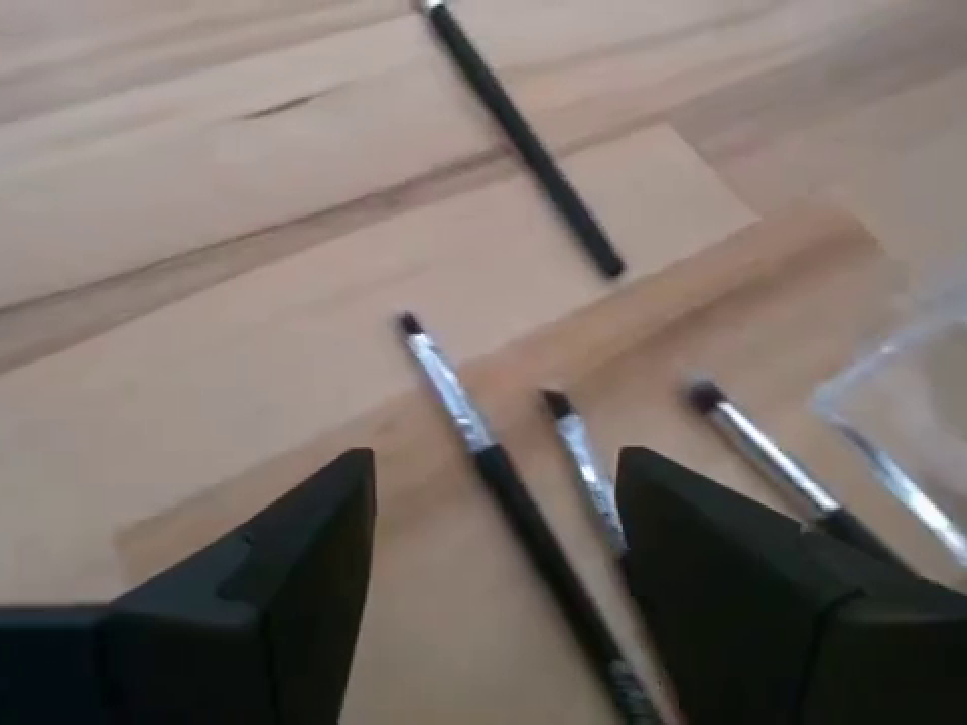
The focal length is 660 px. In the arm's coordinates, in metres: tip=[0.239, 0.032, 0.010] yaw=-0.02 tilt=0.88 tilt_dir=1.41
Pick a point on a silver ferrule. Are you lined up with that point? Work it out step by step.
Silver ferrule: pixel (470, 425)
Spot straight below the gripper: (471, 525)
Gap right in the image ~ 0.001 m
Gap up in the image ~ 0.022 m
Image right, in the arm's axes = (cos(yaw), sin(yaw)) = (cos(-0.02), sin(-0.02)) = (1.000, -0.020)
Image up, in the arm's axes = (-sin(yaw), cos(yaw)) = (0.020, 1.000)
Move = gap right * image right + gap up * image up = 0.001 * (1.000, -0.020) + 0.022 * (0.020, 1.000) = (0.001, 0.022) m
Goal = tip + move = (0.239, 0.032) + (0.001, 0.022) = (0.240, 0.054) m
Distance to move = sqrt(0.001**2 + 0.022**2) = 0.022 m
Lined up (within 0.02 m)? 0.022 >= 0.02, so no
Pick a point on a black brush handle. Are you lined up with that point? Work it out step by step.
Black brush handle: pixel (573, 212)
Spot straight below the gripper: (471, 525)
Gap right in the image ~ 0.027 m
Gap up in the image ~ 0.083 m
Image right, in the arm's axes = (cos(yaw), sin(yaw)) = (cos(-0.02), sin(-0.02)) = (1.000, -0.020)
Image up, in the arm's axes = (-sin(yaw), cos(yaw)) = (0.020, 1.000)
Move = gap right * image right + gap up * image up = 0.027 * (1.000, -0.020) + 0.083 * (0.020, 1.000) = (0.029, 0.082) m
Goal = tip + move = (0.239, 0.032) + (0.029, 0.082) = (0.268, 0.114) m
Distance to move = sqrt(0.029**2 + 0.082**2) = 0.087 m
Lined up (within 0.02 m)? 0.087 >= 0.02, so no
